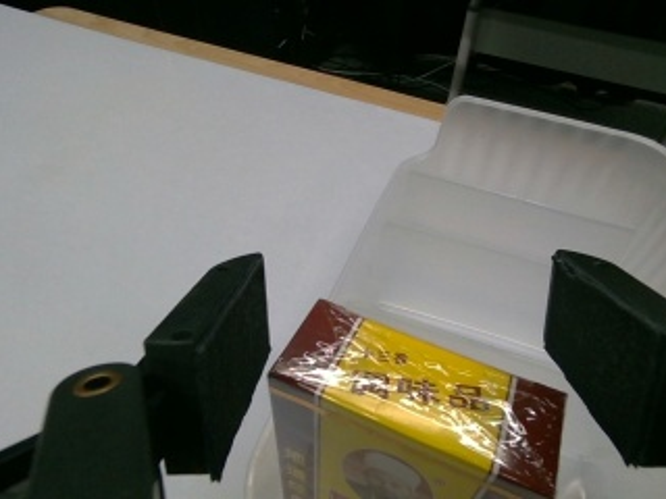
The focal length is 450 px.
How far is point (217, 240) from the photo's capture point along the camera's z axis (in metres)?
0.301

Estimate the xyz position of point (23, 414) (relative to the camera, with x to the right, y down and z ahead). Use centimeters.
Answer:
(-14.1, 7.6, 21.9)

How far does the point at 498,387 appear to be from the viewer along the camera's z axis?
9.4 centimetres

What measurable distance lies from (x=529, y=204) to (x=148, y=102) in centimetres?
33.7

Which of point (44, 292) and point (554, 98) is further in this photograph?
point (554, 98)

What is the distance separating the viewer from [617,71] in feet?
4.880

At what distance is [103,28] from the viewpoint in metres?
0.546

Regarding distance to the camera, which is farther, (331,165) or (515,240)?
(331,165)

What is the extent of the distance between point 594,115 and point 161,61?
190.4 cm

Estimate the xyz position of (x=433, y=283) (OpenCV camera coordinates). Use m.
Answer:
(0.062, 0.021, 0.274)

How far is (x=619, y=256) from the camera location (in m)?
0.238

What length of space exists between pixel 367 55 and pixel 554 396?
208.4 centimetres

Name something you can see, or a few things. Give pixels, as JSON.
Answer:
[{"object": "clear plastic container", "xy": [554, 198]}]

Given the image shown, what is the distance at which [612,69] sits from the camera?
1.486 meters

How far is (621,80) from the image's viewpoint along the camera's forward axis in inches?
59.14

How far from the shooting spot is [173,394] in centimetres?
6.8

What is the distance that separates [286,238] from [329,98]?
194 millimetres

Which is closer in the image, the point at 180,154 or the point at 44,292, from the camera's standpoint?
the point at 44,292
